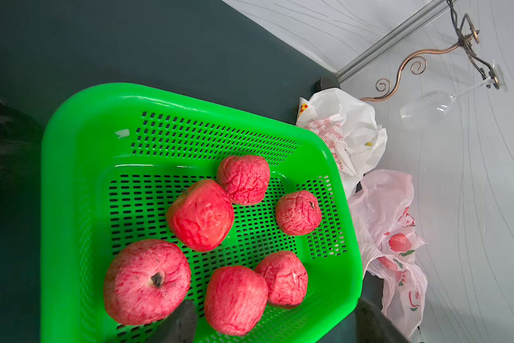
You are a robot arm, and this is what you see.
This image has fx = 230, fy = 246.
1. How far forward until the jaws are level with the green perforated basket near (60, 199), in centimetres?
About 6.7 centimetres
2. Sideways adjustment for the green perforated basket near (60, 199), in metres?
Left 0.142 metres
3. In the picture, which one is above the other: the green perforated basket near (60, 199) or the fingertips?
The green perforated basket near (60, 199)
